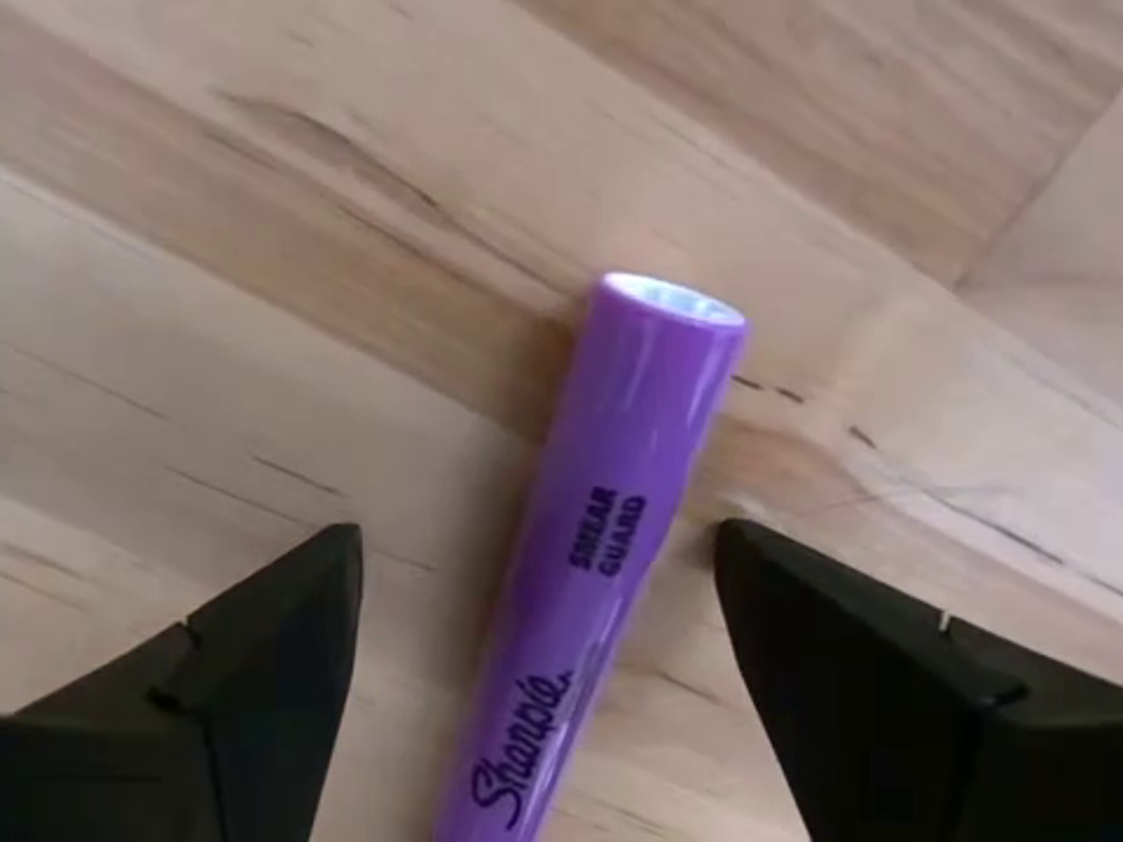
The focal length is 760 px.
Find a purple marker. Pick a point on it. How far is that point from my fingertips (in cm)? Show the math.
Where the fingertips would meet: pixel (549, 549), depth: about 10.9 cm
Purple marker: pixel (663, 335), depth: about 8.1 cm
Forward = object depth - fingertip depth = 8.1 - 10.9 = -2.8 cm
Right of the fingertips: about 1.0 cm
Down from the fingertips: about -2.8 cm
Straight-line distance = sqrt(forward^2 + right^2 + down^2) = sqrt((-2.8)^2 + 1.0^2 + (-2.8)^2) = 4.1 cm
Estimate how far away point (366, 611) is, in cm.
11.2
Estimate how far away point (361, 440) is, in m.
0.10
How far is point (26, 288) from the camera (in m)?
0.09
